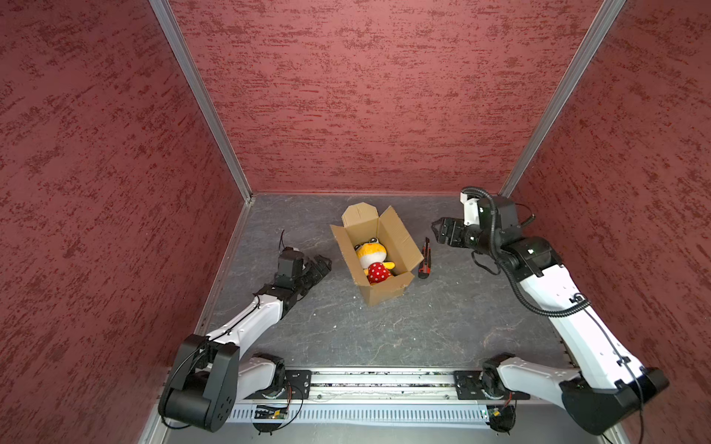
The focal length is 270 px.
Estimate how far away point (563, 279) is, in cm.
45.2
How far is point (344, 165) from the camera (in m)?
1.141
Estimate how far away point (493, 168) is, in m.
1.158
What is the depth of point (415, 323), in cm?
87.1
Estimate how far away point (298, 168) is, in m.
1.154
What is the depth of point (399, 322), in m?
0.871
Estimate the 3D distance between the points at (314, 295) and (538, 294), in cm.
67.6
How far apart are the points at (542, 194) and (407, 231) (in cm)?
58.4
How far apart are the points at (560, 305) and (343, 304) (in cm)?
62.8
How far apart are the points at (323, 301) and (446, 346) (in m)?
0.416
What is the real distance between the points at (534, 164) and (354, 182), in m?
0.737
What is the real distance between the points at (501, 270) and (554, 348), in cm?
55.8
